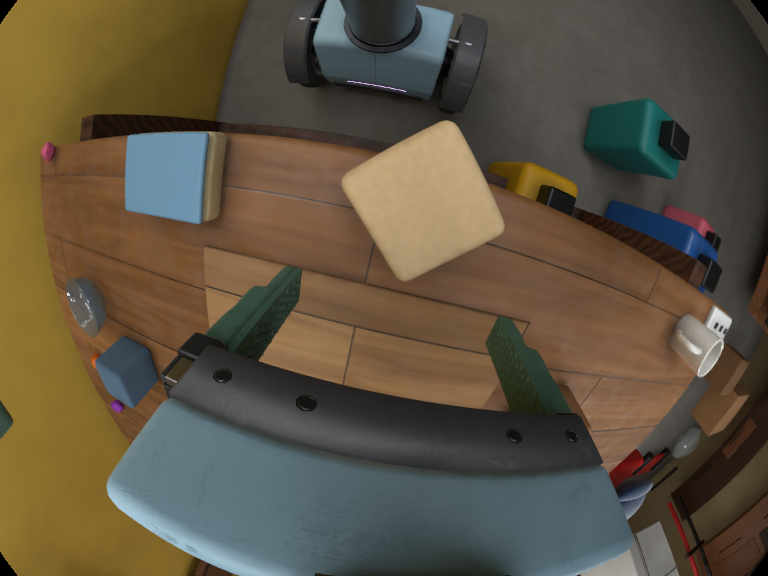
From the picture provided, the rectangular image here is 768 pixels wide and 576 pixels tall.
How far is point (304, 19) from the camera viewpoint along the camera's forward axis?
1.591ft

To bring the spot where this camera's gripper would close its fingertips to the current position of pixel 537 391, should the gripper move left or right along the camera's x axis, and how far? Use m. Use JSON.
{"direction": "right", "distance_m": 0.053}

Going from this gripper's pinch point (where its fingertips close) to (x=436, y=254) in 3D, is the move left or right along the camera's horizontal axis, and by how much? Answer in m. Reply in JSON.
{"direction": "right", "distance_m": 0.024}

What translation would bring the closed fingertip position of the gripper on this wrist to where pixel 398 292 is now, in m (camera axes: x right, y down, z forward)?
(0.006, -0.007, 0.125)

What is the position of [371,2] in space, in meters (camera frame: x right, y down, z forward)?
(-0.022, -0.500, 0.309)

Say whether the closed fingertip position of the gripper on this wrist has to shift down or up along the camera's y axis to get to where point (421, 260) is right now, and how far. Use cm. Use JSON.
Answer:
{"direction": "up", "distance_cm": 2.8}

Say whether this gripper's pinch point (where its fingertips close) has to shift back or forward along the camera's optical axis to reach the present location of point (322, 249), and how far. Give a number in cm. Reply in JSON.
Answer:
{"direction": "forward", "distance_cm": 11.5}

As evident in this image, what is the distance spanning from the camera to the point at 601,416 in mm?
359

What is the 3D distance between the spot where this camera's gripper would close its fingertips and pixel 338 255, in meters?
0.135

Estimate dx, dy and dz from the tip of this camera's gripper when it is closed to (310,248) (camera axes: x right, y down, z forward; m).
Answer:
(-0.081, -0.050, 0.115)

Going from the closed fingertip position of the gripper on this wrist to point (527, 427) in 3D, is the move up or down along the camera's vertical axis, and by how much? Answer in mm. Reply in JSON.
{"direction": "down", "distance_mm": 25}

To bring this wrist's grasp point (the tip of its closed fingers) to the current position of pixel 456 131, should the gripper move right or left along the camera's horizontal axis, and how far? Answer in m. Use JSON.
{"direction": "right", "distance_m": 0.033}

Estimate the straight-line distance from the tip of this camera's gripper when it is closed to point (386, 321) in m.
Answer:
0.141

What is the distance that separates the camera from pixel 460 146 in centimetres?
14.1

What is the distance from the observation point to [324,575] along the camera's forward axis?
0.95 inches

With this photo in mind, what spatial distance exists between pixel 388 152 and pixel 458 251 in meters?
0.073

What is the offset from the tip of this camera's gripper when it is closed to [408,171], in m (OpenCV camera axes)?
(0.005, -0.077, -0.003)

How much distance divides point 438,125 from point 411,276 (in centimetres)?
9.4

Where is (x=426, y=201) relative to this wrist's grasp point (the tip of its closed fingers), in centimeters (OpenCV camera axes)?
(1.6, -6.1, 0.4)

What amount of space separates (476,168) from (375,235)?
0.073 meters
